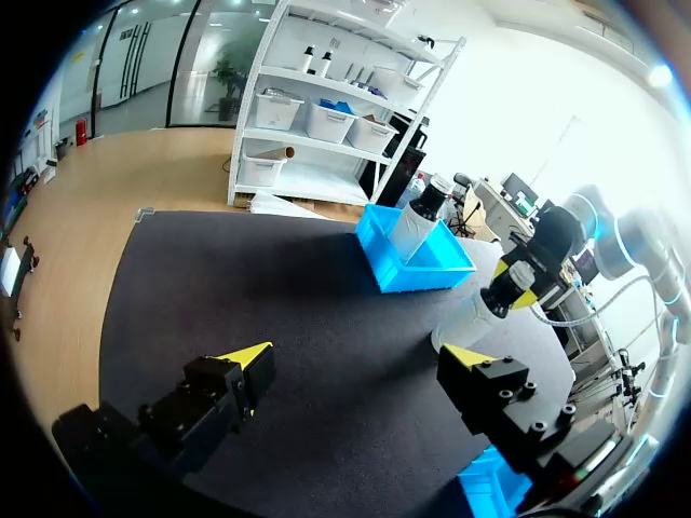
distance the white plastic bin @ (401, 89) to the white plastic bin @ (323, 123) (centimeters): 57
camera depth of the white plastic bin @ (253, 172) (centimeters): 131
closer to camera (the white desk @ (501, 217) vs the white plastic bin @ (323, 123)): white plastic bin
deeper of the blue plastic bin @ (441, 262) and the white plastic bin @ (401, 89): white plastic bin
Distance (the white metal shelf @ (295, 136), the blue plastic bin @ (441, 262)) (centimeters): 118
